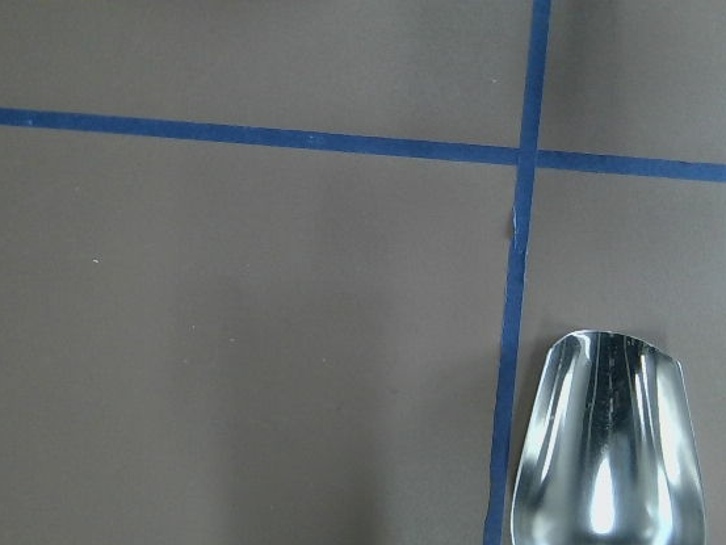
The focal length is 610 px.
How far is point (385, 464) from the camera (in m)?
0.348
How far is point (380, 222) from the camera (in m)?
0.347
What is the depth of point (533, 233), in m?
0.345
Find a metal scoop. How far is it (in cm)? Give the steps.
Pixel: (608, 528)
Edge pixels: (516, 480), (700, 480)
Apparent size = 700 - 516 = 184 px
Real size ≈ 9.7 cm
Depth = focal length * real size / apparent size = 610 * 9.7 / 184 = 32.2 cm
